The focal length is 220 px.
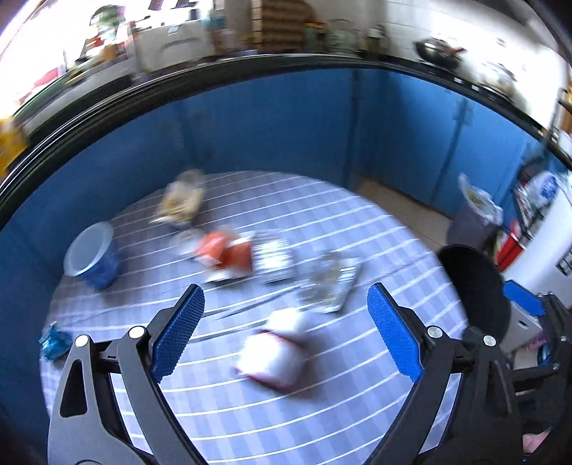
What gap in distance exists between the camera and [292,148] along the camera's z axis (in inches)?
25.42

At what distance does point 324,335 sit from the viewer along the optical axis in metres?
0.191

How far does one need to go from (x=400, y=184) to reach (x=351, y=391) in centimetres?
135.2

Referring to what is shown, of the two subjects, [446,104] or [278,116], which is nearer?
[278,116]

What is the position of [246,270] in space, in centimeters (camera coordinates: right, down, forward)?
(-4.3, 4.4, 23.7)

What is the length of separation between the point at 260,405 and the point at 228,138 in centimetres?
47.7

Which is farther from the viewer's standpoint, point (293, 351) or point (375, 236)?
point (375, 236)

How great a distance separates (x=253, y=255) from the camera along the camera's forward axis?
0.786ft

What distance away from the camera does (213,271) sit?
0.231 metres

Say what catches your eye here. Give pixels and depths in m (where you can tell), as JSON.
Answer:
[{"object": "white-and-red wrapper", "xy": [273, 359], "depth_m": 0.141}, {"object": "checked table", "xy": [321, 411], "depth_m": 0.140}, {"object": "beige wrapper", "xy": [181, 201], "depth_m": 0.282}, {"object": "orange carton", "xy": [229, 254], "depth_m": 0.230}, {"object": "small blue wrapper", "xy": [54, 339]}, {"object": "blue cup", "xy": [93, 254]}]

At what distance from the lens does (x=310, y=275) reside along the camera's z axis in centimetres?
23.6

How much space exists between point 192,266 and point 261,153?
1.292 ft

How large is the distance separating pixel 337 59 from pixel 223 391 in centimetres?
89.4

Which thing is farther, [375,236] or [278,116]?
[278,116]

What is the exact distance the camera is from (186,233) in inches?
10.51

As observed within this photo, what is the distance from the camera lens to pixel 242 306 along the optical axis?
8.39 inches

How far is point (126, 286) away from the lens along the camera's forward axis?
223 mm

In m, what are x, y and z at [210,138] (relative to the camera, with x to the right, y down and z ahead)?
(-0.156, -0.190, 0.413)
